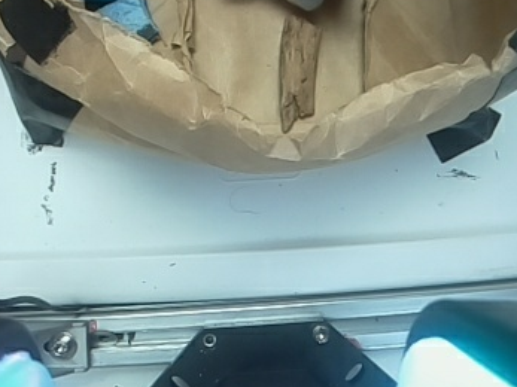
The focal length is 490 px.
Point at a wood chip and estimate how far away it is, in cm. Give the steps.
Pixel: (298, 63)
Endpoints: (279, 73), (317, 76)
Apparent size = √((317 - 279)² + (76 - 73)²) = 38 px
True size ≈ 2.2 cm
Distance = focal length × true size / apparent size = 490 × 2.2 / 38 = 28.4 cm
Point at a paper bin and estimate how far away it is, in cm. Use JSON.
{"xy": [245, 133], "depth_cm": 17.1}
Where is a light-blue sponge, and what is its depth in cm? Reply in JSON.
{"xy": [127, 9], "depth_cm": 26.6}
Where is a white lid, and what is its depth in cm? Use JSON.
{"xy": [245, 212], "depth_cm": 27.6}
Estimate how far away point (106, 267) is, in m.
0.276
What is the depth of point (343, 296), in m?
0.273
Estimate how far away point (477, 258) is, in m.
0.273
